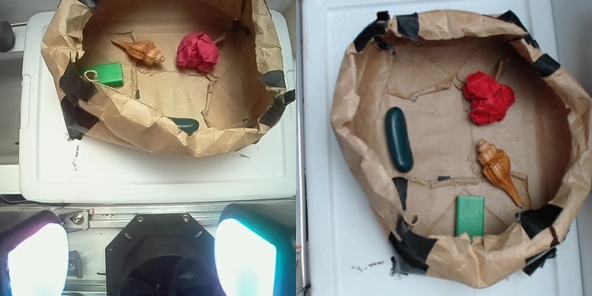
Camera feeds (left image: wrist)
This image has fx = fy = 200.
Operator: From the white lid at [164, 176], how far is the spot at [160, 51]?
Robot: about 17 centimetres
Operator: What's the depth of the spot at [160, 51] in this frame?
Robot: about 28 centimetres
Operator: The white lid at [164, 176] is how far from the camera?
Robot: about 29 centimetres
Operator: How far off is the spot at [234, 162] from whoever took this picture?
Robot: about 30 centimetres
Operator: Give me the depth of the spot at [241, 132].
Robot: about 20 centimetres
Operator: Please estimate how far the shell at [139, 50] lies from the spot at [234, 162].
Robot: about 21 centimetres
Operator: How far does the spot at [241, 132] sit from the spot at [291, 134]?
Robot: about 17 centimetres
